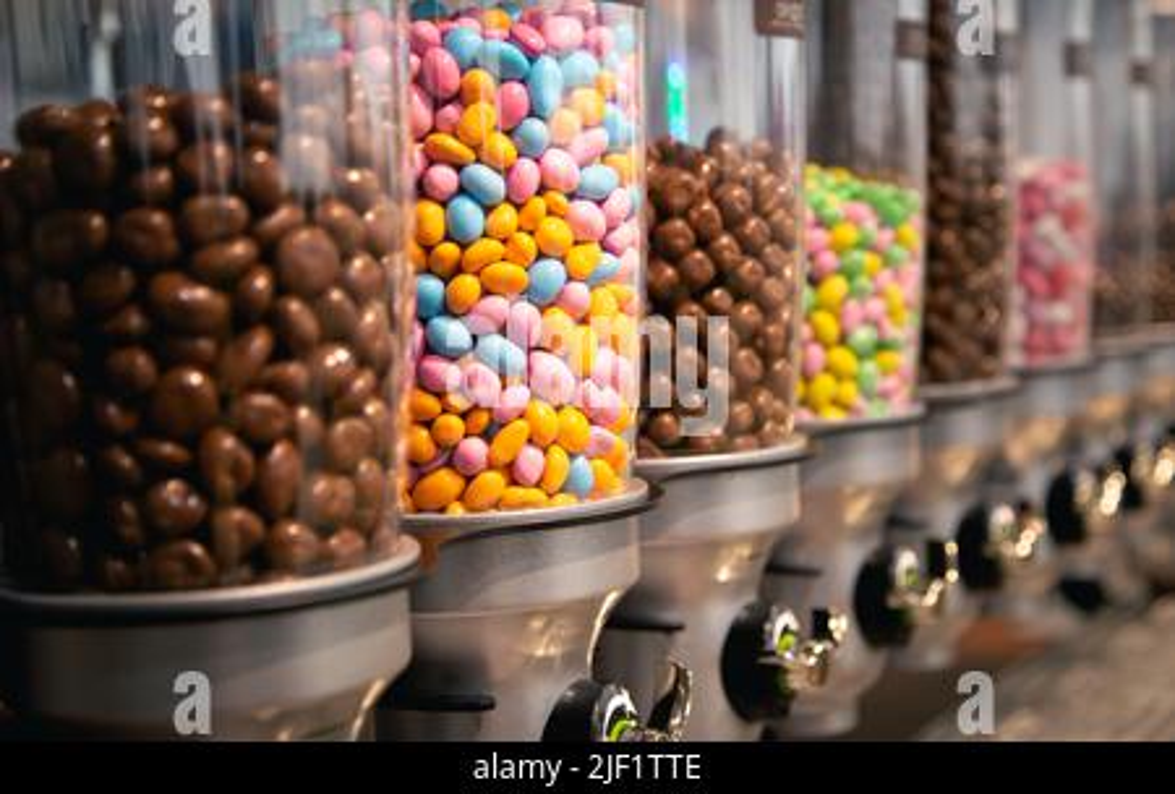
closer: the chocolate covered nut located at (x=186, y=304) or the metal dispenser base located at (x=842, y=555):
the chocolate covered nut
measured depth of the surface at (x=1048, y=84):
1599 mm
the surface at (x=980, y=252) distance from viewpoint:
1421 mm
measured depth of the surface at (x=520, y=672):
983 mm
the surface at (x=513, y=424) range from camera:
974 mm
